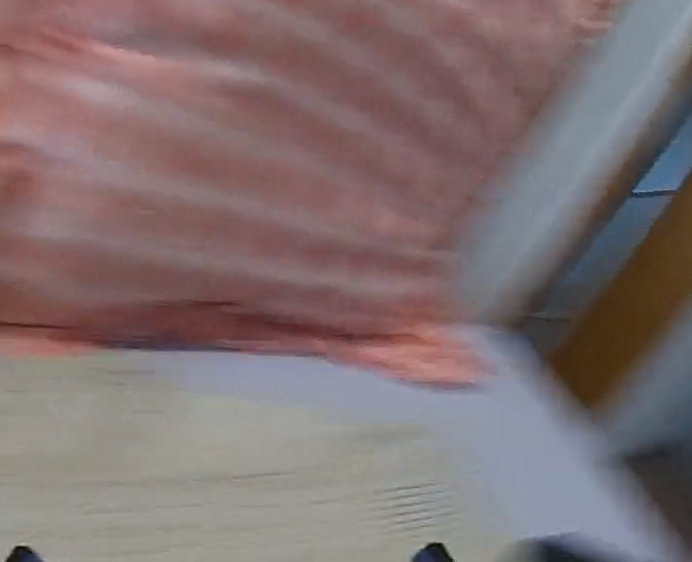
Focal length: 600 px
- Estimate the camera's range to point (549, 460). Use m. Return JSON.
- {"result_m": 0.501}
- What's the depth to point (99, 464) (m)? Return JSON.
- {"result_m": 0.216}
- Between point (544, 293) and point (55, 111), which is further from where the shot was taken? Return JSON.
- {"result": "point (544, 293)"}
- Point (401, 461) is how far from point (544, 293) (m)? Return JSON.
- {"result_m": 0.550}
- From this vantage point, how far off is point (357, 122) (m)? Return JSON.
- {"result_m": 0.337}
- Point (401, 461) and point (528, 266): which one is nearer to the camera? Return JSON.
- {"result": "point (401, 461)"}
